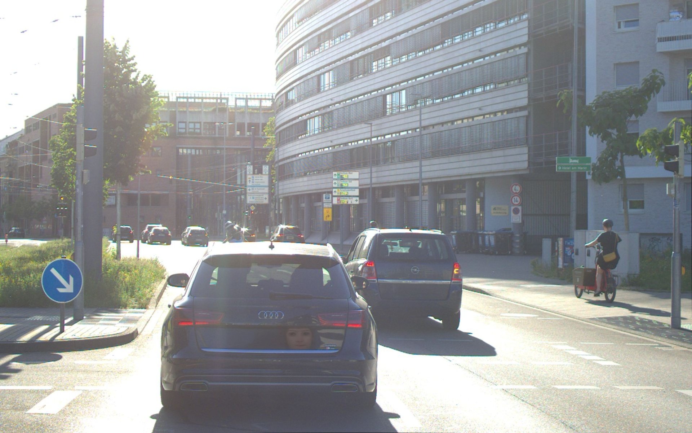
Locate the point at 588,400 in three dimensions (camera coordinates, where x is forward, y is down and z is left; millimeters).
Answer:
(12299, 1859, -2436)

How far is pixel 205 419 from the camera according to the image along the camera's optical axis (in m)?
10.4

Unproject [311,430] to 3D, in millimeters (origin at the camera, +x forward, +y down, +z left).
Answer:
(9740, 1710, 252)

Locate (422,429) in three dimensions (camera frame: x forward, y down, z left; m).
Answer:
(9.94, 1.74, -0.63)

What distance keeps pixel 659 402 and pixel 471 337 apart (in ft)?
24.6

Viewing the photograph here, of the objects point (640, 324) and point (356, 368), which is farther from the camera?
point (640, 324)

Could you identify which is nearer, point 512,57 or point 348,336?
point 348,336

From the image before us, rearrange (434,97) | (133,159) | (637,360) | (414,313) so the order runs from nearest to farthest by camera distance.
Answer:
(637,360), (414,313), (133,159), (434,97)

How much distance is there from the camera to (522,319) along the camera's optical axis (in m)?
25.4

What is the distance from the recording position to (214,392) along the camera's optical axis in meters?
9.28

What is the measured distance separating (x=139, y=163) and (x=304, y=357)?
25.9 meters

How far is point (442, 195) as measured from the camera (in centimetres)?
7782

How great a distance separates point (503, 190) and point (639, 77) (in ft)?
47.8

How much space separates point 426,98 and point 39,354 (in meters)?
65.1

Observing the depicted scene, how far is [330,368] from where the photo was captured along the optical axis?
938cm

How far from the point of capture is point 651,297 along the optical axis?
29.7 meters

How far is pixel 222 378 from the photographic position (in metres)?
9.28

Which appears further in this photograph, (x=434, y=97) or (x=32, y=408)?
(x=434, y=97)

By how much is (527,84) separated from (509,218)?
953 centimetres

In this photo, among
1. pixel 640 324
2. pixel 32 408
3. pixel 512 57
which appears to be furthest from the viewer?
pixel 512 57

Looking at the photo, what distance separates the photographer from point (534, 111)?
211ft

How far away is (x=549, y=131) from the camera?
64.2 meters

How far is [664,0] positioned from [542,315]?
35081mm
